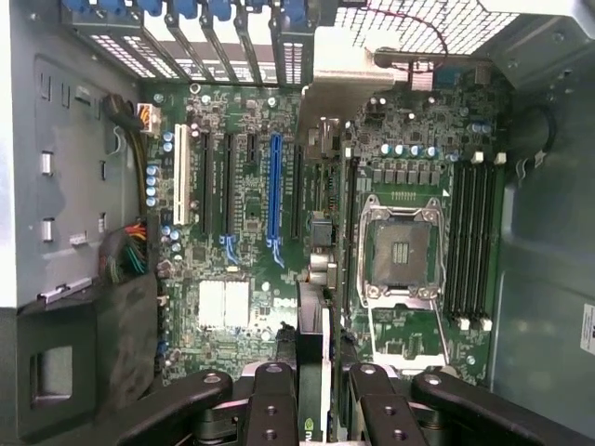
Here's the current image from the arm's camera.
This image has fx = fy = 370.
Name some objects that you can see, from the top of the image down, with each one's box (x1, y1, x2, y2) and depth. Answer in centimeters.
green motherboard: [146, 74, 509, 384], 32.9 cm
white expansion slot: [173, 125, 191, 225], 31.2 cm
blue expansion slot: [267, 133, 284, 268], 31.9 cm
black RAM slot: [200, 133, 213, 234], 31.6 cm
black RAM slot: [221, 134, 235, 235], 32.0 cm
black RAM slot: [246, 134, 258, 164], 31.6 cm
black RAM slot: [291, 145, 303, 239], 31.9 cm
black RAM slot: [342, 158, 359, 317], 32.2 cm
black RAM slot: [477, 165, 497, 317], 33.0 cm
multicolored cable bundle: [99, 222, 148, 283], 28.0 cm

